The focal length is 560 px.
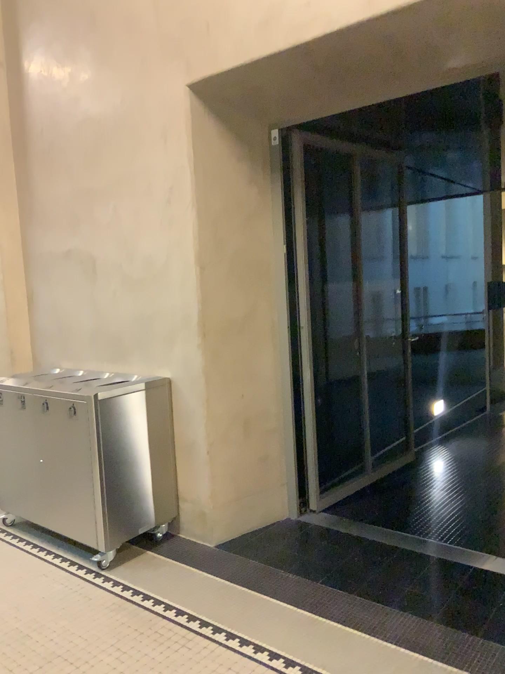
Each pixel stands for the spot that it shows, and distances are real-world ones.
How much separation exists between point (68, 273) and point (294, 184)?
1.75m

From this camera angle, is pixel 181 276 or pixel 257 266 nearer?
pixel 181 276

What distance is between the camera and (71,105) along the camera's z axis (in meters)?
3.83

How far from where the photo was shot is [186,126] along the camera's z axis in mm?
3176

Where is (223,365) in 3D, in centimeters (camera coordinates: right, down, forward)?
(-17, 22, 338)

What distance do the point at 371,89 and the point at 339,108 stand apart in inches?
11.2

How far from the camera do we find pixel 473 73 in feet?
8.92

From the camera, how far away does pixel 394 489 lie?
164 inches

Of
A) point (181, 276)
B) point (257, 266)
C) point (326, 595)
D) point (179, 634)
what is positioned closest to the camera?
point (179, 634)

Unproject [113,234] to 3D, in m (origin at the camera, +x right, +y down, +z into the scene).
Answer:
(-0.91, -0.63, 3.70)

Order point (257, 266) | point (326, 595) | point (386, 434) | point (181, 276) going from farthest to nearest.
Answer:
point (386, 434) → point (257, 266) → point (181, 276) → point (326, 595)

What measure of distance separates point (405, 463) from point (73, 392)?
110 inches

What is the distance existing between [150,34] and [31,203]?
5.36 ft

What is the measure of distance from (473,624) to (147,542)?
1855mm

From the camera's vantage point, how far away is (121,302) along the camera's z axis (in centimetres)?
371

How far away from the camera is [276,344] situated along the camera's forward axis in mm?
3643

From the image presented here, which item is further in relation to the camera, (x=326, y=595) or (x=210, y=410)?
(x=210, y=410)

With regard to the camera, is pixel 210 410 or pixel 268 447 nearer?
pixel 210 410

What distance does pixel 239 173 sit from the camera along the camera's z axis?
3.41 metres

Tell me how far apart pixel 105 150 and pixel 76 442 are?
1873 mm

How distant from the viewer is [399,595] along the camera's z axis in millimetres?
2725

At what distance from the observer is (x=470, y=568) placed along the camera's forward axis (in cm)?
292

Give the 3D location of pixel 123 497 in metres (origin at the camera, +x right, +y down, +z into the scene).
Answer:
(-0.74, 0.97, 3.23)
